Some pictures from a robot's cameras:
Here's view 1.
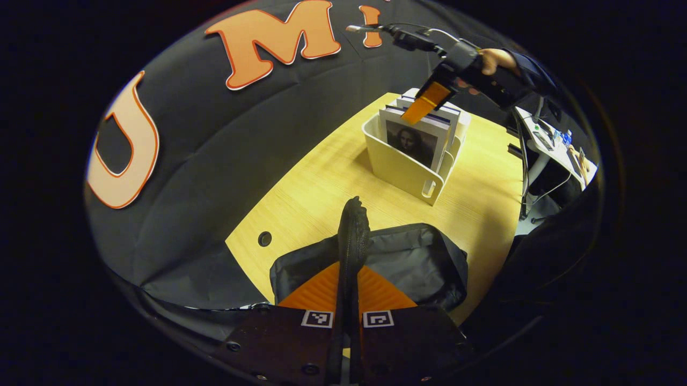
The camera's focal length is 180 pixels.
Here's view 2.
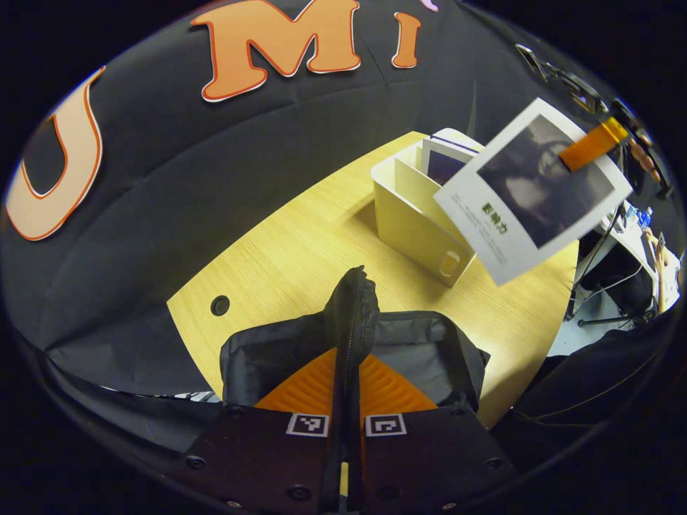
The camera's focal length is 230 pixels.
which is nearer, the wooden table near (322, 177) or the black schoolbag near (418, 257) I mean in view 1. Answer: The black schoolbag.
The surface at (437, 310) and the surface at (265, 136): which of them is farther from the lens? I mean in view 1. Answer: The surface at (265, 136).
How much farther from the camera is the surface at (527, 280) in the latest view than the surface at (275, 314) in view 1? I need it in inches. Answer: 14.0in.
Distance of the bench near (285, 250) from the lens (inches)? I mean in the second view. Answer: 21.2in.
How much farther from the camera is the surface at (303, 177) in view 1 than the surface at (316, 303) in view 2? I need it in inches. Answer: 5.3in.
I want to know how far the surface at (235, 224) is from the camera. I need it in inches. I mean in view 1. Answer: 20.8in.
